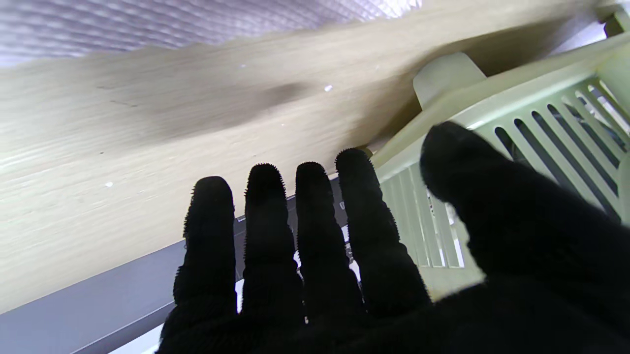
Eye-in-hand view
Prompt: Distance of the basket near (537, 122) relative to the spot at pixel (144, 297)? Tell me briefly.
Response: Approximately 681 mm.

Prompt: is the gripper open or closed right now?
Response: it's open

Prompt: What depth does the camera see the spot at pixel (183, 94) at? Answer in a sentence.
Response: That's 128 mm.

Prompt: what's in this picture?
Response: a black hand-like gripper with its fingers spread reaches over a pale wooden surface, with a light green slotted plastic basket on the right and some bumpy, see-through wrap at the top.

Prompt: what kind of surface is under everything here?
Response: a light wood-look surface

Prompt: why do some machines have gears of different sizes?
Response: different sized gears let a machine trade speed for turning force, or the other way round.

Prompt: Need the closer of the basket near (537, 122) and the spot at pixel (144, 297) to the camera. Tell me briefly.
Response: The basket near (537, 122), by the look of it.

